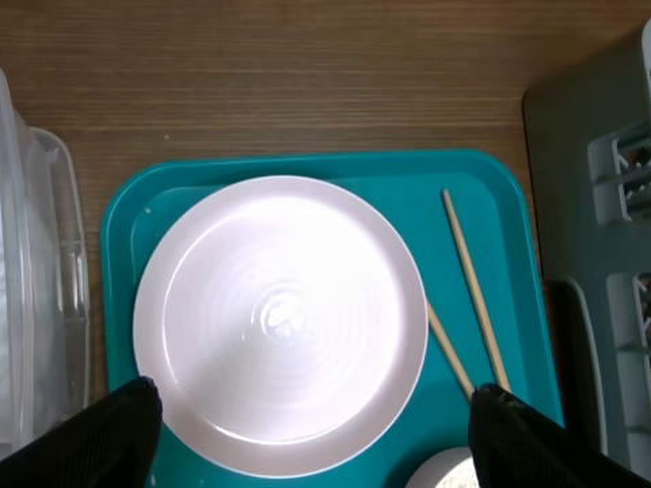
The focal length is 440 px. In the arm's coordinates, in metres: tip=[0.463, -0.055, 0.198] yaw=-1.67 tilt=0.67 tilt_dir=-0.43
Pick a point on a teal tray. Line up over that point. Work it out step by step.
Teal tray: pixel (399, 180)
Spot straight below the gripper: (239, 347)
Error right in the image ≈ 0.114 m
Error up in the image ≈ 0.123 m
Image right, in the arm's axes = (cos(yaw), sin(yaw)) = (cos(-1.67), sin(-1.67)) = (-0.099, -0.995)
Image up, in the arm's axes = (-sin(yaw), cos(yaw)) = (0.995, -0.099)
Move = error right * image right + error up * image up = 0.114 * (-0.099, -0.995) + 0.123 * (0.995, -0.099) = (0.111, -0.126) m
Target = tip + move = (0.463, -0.055) + (0.111, -0.126) = (0.574, -0.181) m
Length of the move = sqrt(0.111^2 + (-0.126)^2) = 0.168 m
Lined up before moving (within 0.02 m)? 0.168 >= 0.02, so no
